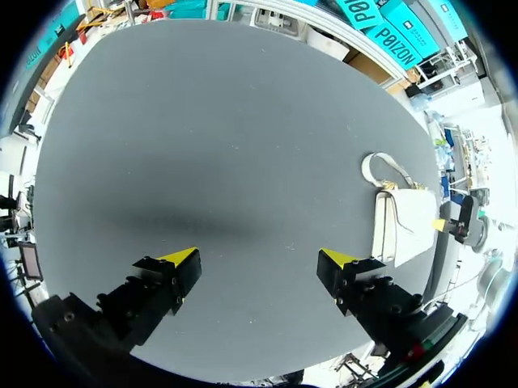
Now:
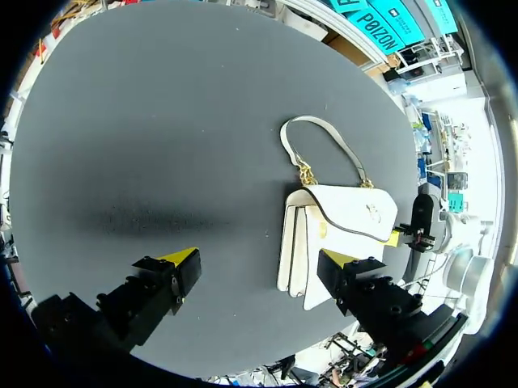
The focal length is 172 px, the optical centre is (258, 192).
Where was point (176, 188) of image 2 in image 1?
[207, 199]
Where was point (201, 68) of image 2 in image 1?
[232, 90]
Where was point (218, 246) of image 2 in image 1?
[242, 255]
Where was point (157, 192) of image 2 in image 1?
[190, 201]
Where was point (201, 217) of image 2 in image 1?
[229, 226]
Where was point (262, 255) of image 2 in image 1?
[283, 266]
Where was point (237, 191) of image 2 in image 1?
[264, 205]
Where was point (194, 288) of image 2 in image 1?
[215, 291]
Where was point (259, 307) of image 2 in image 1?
[275, 317]
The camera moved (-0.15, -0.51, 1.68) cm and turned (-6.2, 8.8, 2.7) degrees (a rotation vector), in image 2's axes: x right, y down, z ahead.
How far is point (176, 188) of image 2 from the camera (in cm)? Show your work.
In image 1: (207, 199)
Lens distortion: too large to triangulate
Depth ≈ 16.0 cm
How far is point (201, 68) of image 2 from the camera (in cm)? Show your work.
In image 1: (232, 90)
Lens distortion: too large to triangulate
Depth ≈ 16.3 cm
